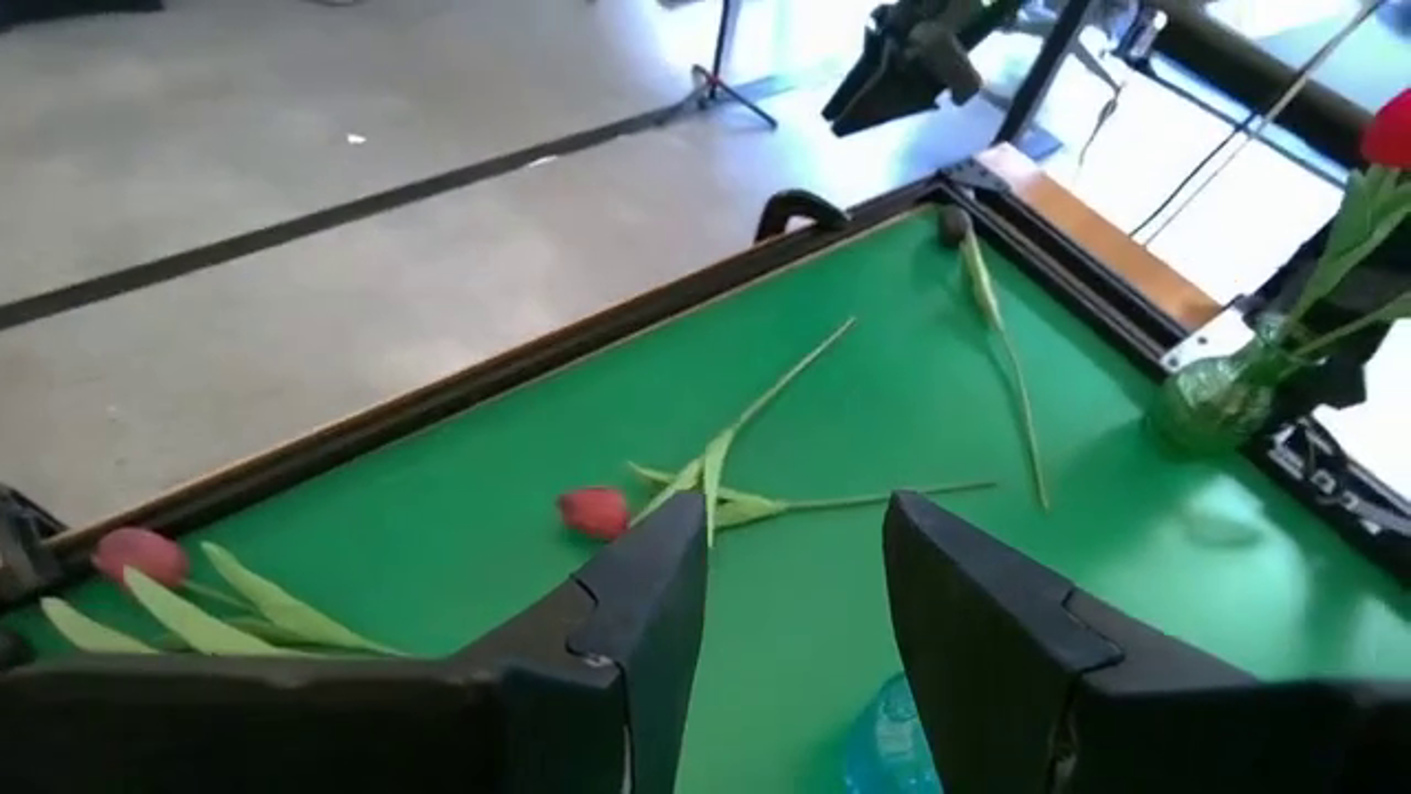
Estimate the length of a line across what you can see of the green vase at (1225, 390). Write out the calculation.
True span ≈ 7.0 cm
Edge pixels: (1205, 360), (1254, 433)
Span in pixels = sqrt((1254 - 1205)^2 + (433 - 360)^2) = 88 px
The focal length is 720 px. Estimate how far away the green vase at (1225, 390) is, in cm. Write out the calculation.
Depth = focal length * true span / span in pixels = 720 * 7.0 / 88 = 57.3 cm
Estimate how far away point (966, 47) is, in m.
0.52
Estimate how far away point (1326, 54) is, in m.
0.79
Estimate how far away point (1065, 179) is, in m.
2.24
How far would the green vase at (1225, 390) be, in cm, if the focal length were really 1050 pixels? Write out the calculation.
Depth = focal length * true span / span in pixels = 1050 * 7.0 / 88 = 83.5 cm
